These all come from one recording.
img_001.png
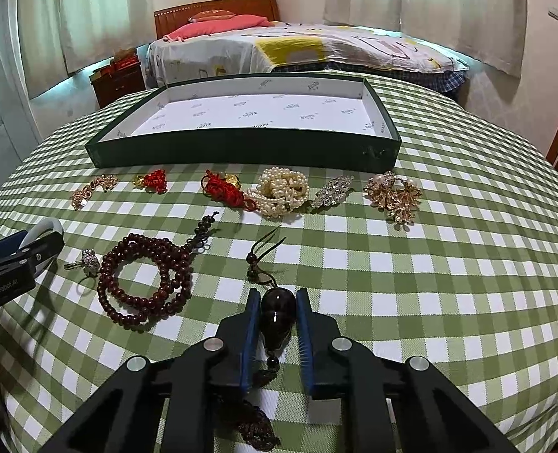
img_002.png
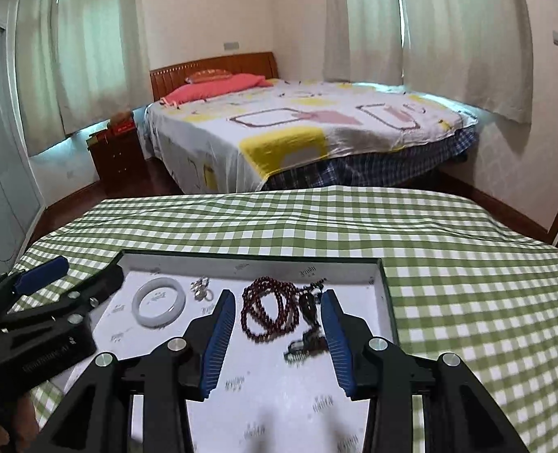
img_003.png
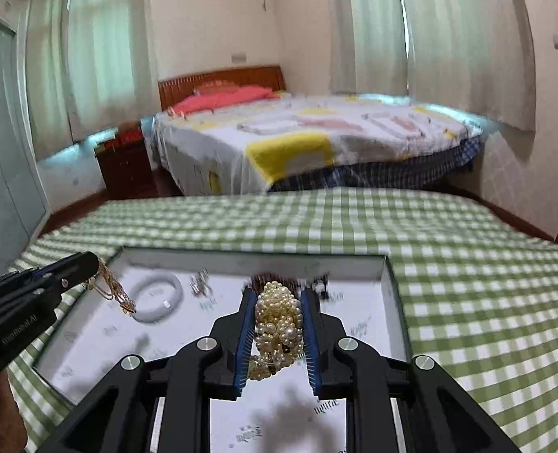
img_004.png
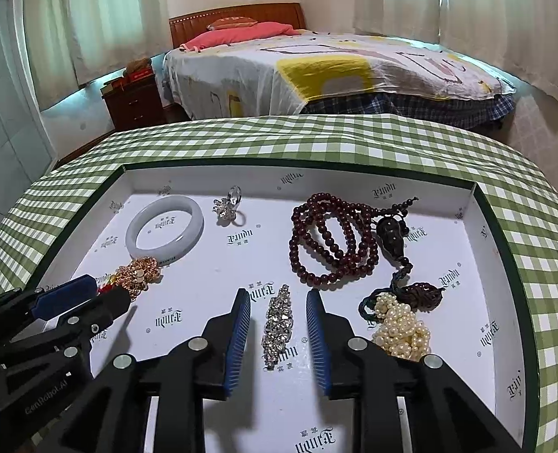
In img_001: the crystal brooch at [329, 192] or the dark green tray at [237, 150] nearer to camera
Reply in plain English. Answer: It looks like the crystal brooch is nearer.
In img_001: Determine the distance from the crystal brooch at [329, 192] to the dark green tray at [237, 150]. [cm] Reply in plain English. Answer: Estimated: 9.0 centimetres.
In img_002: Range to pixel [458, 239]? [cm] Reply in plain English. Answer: About 30.0 centimetres from the camera.
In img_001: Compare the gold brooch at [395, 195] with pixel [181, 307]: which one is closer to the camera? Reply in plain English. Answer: Pixel [181, 307] is the nearer one.
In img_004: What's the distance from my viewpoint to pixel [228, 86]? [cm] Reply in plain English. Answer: 57.9 centimetres from the camera.
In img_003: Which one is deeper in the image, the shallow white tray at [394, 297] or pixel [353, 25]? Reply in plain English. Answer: Probably pixel [353, 25].
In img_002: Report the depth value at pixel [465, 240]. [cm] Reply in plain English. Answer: Around 29.6 centimetres.
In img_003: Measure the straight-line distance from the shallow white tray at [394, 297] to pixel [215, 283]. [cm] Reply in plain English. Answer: Somewhere around 18.6 centimetres.
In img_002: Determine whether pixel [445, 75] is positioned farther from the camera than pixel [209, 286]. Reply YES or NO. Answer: YES
